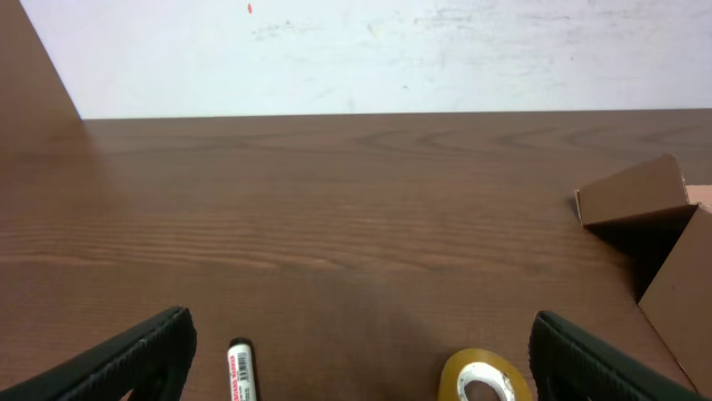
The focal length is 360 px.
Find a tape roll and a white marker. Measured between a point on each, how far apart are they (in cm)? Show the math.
Tape roll: at (475, 365), depth ≈ 23.1 cm
White marker: at (240, 351), depth ≈ 25.4 cm
Gap across the image ≈ 15.9 cm
Depth gap = 25.4 − 23.1 = 2.3 cm
Distance = √(gap across the image² + depth gap²) = √(15.9² + 2.3²) = 16.1 cm
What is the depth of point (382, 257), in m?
0.340
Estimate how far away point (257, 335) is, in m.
0.278
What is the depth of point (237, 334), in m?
0.281
